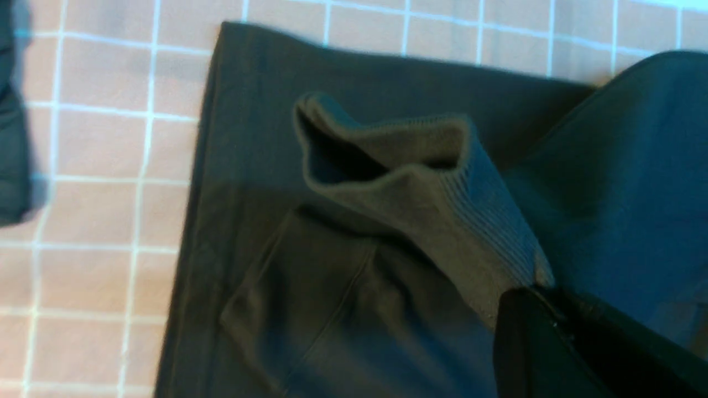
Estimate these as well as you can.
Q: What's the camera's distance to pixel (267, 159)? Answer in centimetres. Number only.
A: 27.9
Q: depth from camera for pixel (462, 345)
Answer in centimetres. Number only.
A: 28.8
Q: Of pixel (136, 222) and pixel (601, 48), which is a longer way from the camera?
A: pixel (601, 48)
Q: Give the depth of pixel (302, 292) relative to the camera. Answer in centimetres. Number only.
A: 27.8
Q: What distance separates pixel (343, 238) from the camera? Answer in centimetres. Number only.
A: 28.3
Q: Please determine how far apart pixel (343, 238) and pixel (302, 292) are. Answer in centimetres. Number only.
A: 3.7
